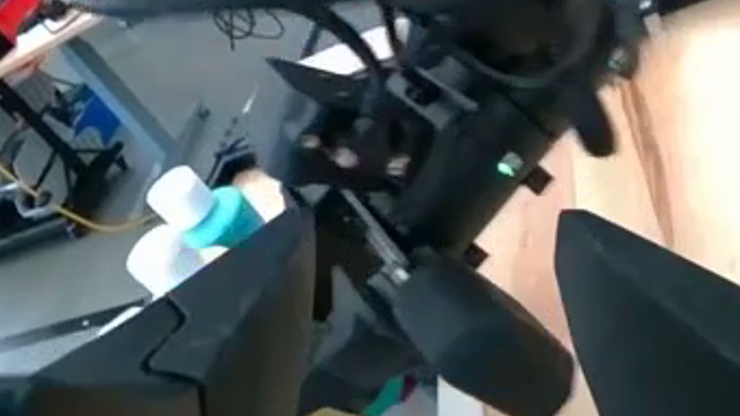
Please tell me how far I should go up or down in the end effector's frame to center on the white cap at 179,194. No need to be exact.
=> Go 4 inches down.
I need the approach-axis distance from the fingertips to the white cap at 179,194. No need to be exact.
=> 9 inches or so.
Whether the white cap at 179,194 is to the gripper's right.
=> no
